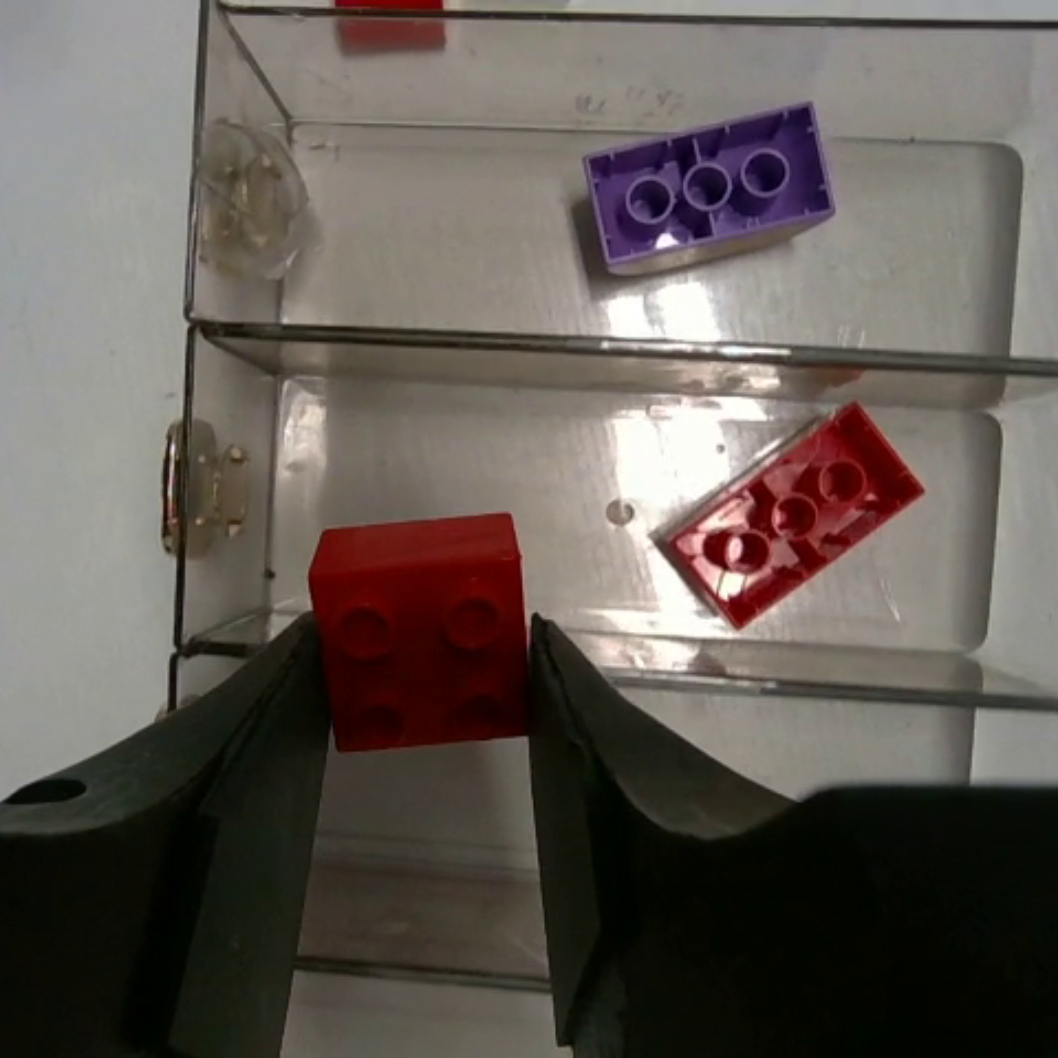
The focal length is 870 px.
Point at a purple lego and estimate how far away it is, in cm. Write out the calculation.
Location: (739, 186)
Opposite edges: (596, 218), (824, 165)
Size in pixels = sqrt((824 - 596)^2 + (218 - 165)^2) = 234 px
Real size: about 6.3 cm
Depth = focal length * real size / size in pixels = 870 * 6.3 / 234 = 23.4 cm
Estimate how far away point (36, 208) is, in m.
0.277
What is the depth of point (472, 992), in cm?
27.6
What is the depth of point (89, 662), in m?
0.282
